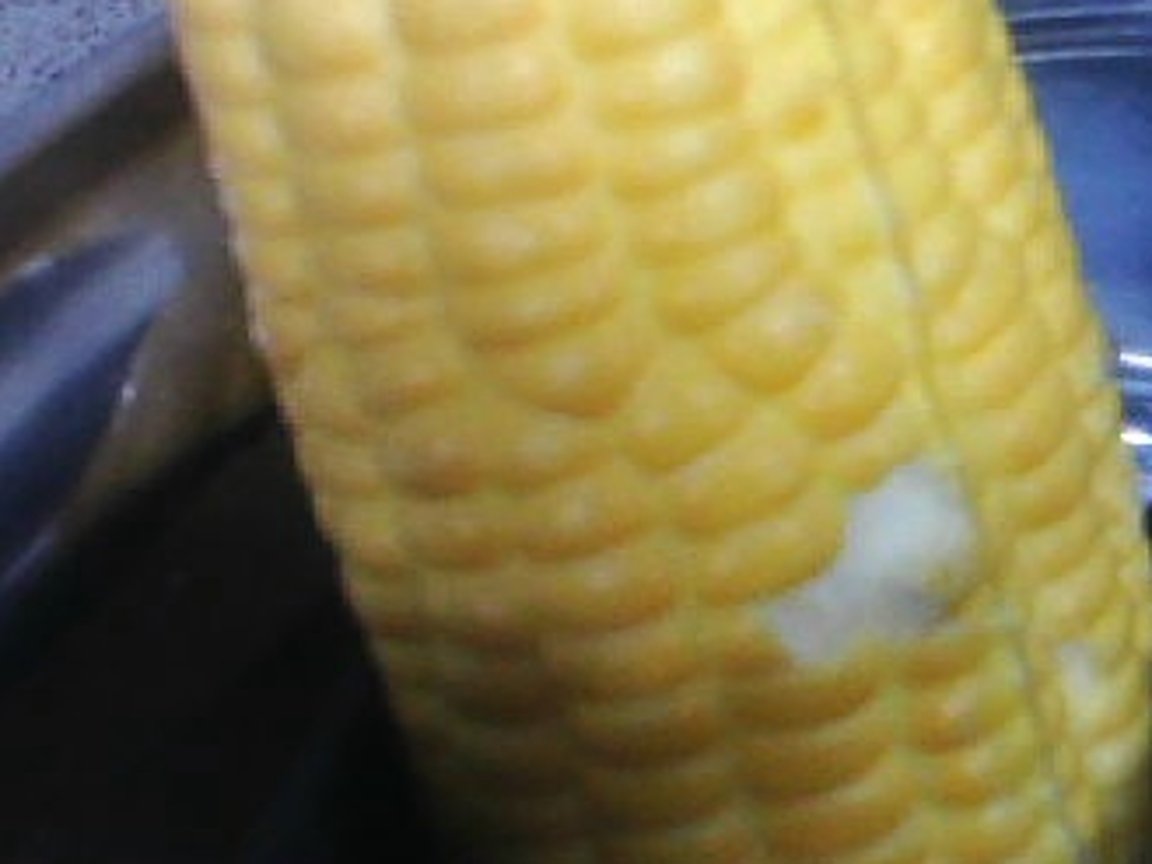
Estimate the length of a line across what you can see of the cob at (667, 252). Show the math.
True size ≈ 4.2 cm
Opposite edges: (275, 373), (1038, 138)
Apparent size = sqrt((1038 - 275)^2 + (373 - 138)^2) = 798 px
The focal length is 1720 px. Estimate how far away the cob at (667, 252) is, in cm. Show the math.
Depth = focal length * true size / apparent size = 1720 * 4.2 / 798 = 9.1 cm
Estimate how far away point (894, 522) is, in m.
0.088
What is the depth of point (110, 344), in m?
0.123
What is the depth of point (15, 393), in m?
0.119
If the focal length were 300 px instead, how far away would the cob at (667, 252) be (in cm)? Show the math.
Depth = focal length * true size / apparent size = 300 * 4.2 / 798 = 1.6 cm
